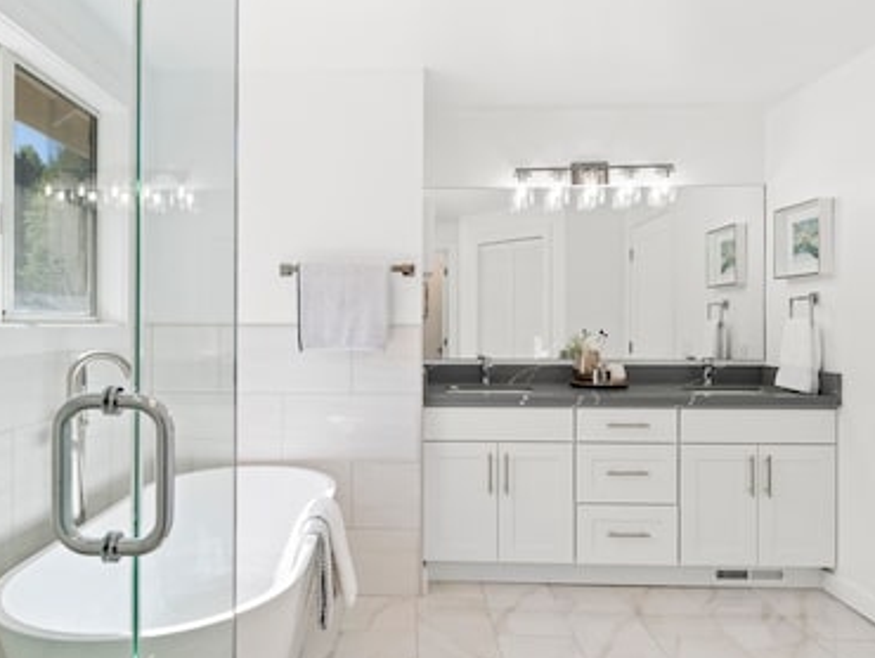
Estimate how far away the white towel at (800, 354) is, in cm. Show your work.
Edge pixels: (801, 315), (797, 392)
True span ≈ 36.0 cm
Apparent span = √((801 − 797)² + (392 − 315)²) = 77 px
Focal length ≈ 660 px
Distance = focal length × true span / apparent span = 660 × 36.0 / 77 = 308.6 cm
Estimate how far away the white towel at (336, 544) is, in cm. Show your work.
Edge pixels: (324, 497), (348, 607)
True span ≈ 38.3 cm
Apparent span = √((348 − 324)² + (607 − 497)²) = 113 px
Distance = focal length × true span / apparent span = 660 × 38.3 / 113 = 223.7 cm
